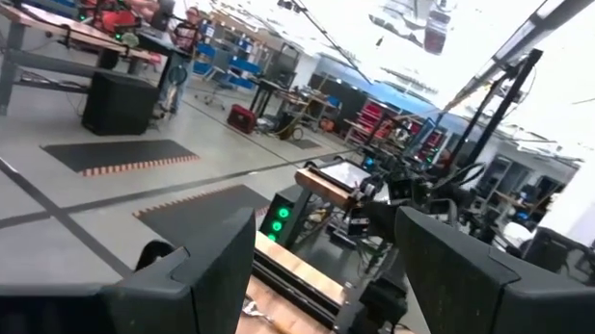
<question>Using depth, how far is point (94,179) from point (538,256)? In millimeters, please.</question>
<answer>Straight line: 3188 mm.</answer>
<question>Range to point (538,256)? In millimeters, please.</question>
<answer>Roughly 1958 mm from the viewpoint.</answer>
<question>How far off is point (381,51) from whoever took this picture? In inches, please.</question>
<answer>About 214.9 in from the camera.</answer>
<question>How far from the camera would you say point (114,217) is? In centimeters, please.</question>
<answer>About 211.0 cm.</answer>
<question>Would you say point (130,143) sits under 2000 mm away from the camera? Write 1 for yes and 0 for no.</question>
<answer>0</answer>
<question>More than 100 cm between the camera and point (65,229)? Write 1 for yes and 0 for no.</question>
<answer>1</answer>
